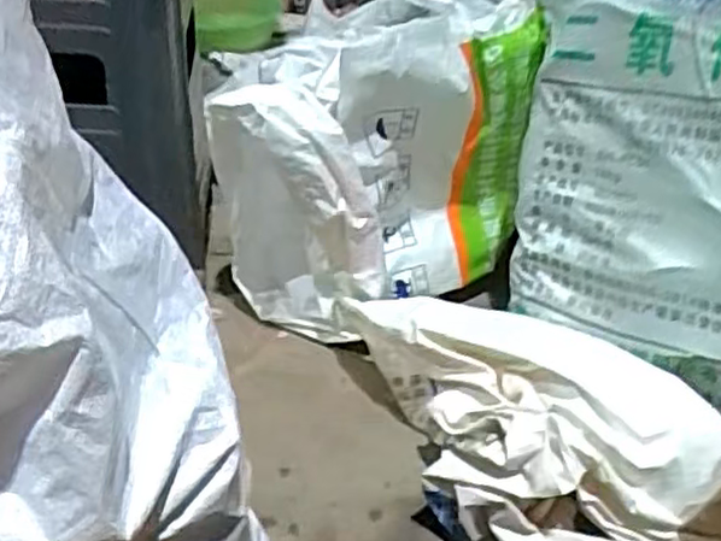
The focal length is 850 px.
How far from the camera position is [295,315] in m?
1.29

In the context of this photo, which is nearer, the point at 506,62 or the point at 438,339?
the point at 438,339

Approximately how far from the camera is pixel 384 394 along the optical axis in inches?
46.51

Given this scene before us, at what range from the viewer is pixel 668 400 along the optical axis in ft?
2.91

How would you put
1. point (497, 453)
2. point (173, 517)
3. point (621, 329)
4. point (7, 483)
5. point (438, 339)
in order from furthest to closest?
point (621, 329), point (438, 339), point (497, 453), point (173, 517), point (7, 483)

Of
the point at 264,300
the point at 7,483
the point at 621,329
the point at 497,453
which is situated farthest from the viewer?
the point at 264,300

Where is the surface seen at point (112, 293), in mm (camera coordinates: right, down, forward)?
(-156, 14, 531)

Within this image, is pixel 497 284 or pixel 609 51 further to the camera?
pixel 497 284

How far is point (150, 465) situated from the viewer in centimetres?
52.5

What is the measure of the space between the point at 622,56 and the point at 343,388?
0.57m

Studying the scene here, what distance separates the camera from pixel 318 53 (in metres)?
1.40

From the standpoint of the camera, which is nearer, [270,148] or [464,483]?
[464,483]

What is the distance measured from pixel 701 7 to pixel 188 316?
771mm

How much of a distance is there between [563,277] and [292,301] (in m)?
0.41

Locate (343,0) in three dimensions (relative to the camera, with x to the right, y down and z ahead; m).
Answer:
(-0.044, -0.680, 2.151)

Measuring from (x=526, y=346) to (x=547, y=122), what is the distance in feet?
1.14

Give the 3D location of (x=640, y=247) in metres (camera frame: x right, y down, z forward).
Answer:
(0.356, -0.029, 1.095)

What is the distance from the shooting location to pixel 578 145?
3.709 feet

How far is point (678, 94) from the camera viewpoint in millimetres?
1035

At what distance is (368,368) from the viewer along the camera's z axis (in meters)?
1.21

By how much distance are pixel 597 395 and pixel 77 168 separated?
623mm

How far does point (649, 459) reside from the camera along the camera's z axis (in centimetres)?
87.5

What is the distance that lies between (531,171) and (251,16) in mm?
1315
